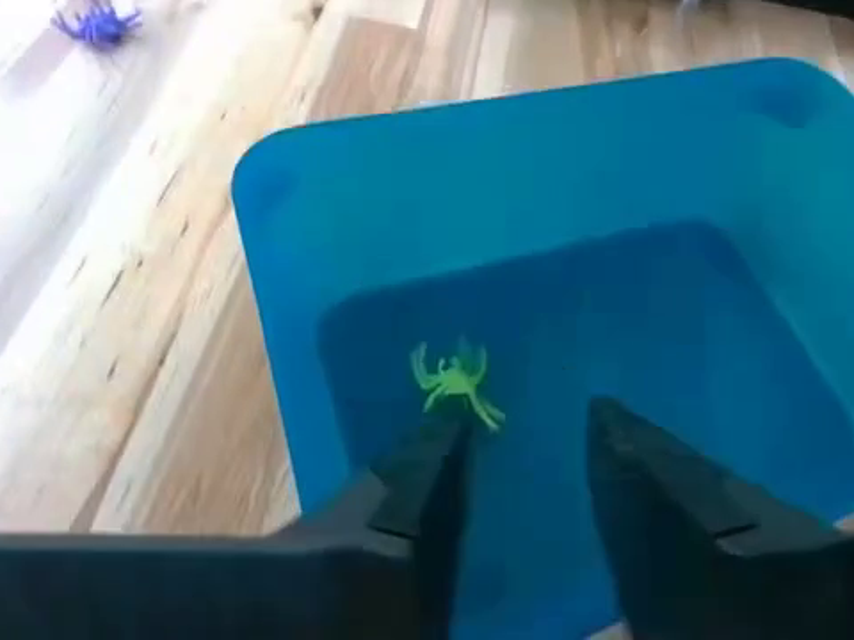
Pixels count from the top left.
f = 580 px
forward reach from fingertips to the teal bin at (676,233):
12.9 centimeters.
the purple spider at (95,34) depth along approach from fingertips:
17.3 centimeters.
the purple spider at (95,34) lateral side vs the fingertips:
Left.
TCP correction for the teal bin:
Right by 6.7 centimeters, up by 1.2 centimeters.
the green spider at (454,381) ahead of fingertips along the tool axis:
7.0 centimeters.
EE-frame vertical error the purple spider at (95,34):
Up by 8.9 centimeters.
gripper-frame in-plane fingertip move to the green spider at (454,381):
Left by 1.9 centimeters, down by 2.4 centimeters.
